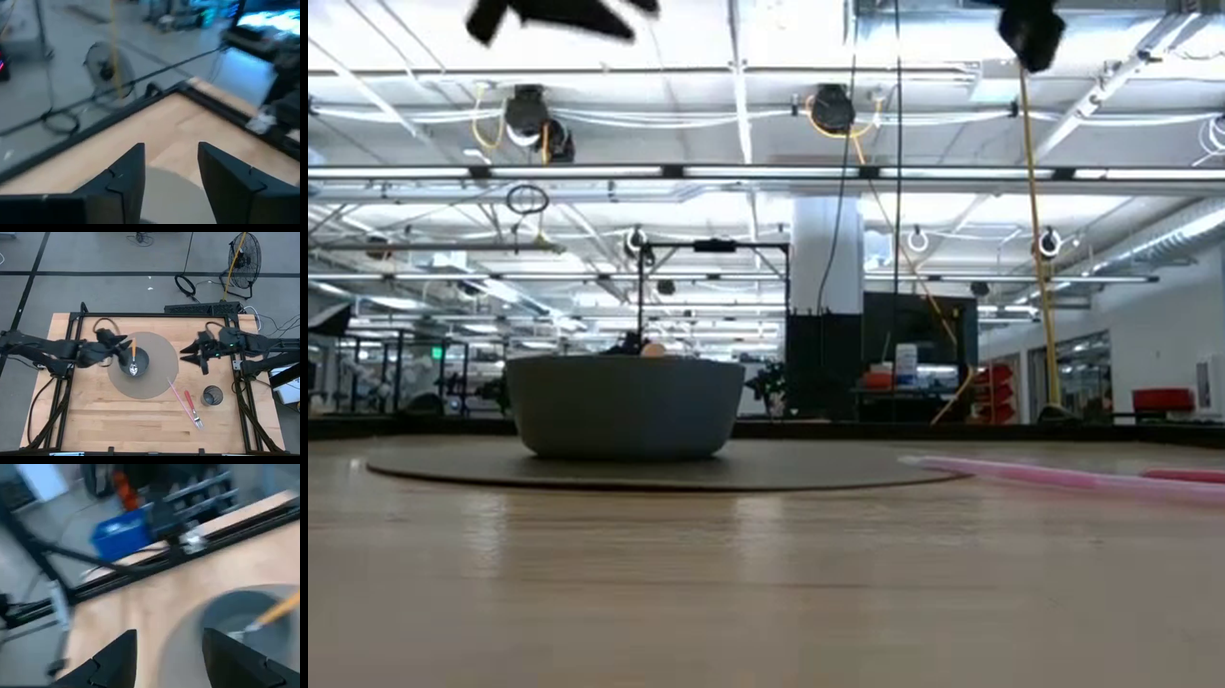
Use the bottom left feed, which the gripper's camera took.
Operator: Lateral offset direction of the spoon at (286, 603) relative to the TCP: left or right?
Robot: Horizontally, the spoon at (286, 603) is offset from the gripper to the right.
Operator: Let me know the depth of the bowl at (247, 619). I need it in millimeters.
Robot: From the viewpoint of this photo, the bowl at (247, 619) is 465 millimetres away.
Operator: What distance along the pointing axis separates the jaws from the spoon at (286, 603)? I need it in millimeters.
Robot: The remaining forward travel before the fingers are even with the spoon at (286, 603) is 259 millimetres.
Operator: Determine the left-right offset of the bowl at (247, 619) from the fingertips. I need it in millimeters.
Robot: Measured left/right from the fingertips, the bowl at (247, 619) sits 186 millimetres right.
